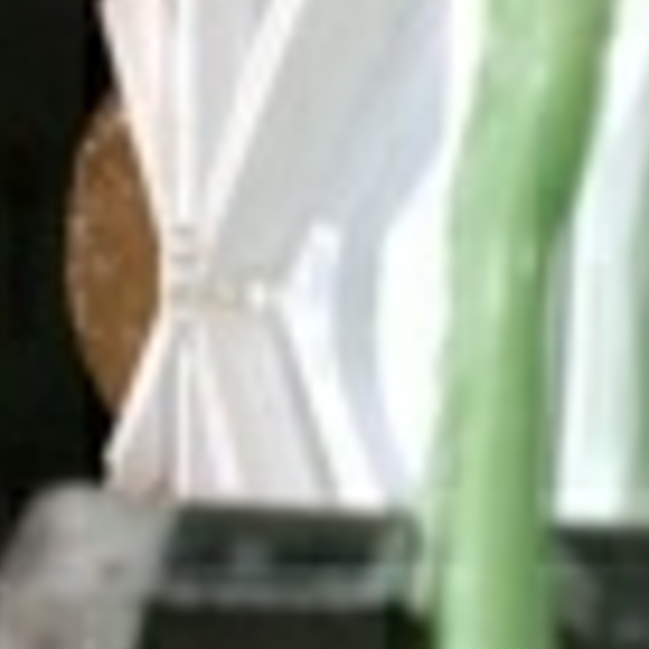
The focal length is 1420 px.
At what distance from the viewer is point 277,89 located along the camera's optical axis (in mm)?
150

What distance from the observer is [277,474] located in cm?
16.6

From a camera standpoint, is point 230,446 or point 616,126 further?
point 230,446

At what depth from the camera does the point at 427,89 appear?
0.15 m

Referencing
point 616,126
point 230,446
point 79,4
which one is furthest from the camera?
point 79,4

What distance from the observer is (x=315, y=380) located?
0.588ft

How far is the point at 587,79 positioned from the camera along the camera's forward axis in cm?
7.6

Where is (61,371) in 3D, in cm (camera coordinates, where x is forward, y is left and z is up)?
(64.1, 11.7, -2.1)

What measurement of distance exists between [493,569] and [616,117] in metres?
0.04

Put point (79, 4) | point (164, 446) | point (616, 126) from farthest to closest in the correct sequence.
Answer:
point (79, 4)
point (164, 446)
point (616, 126)

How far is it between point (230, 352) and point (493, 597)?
11.9 centimetres

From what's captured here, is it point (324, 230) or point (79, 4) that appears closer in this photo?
point (324, 230)

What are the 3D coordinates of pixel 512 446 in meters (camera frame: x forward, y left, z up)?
(0.071, -0.009, -0.006)

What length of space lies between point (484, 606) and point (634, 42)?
45 mm

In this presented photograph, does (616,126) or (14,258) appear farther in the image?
(14,258)

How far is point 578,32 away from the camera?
0.08 m

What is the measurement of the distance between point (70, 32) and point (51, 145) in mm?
47

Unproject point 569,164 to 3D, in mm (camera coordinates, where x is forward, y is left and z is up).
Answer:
(76, -13, 9)

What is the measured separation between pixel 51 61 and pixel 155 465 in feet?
1.24

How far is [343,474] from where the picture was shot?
16.6cm

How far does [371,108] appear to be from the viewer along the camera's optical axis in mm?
155

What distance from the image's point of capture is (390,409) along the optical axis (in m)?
0.17

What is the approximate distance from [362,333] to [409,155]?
0.089 feet
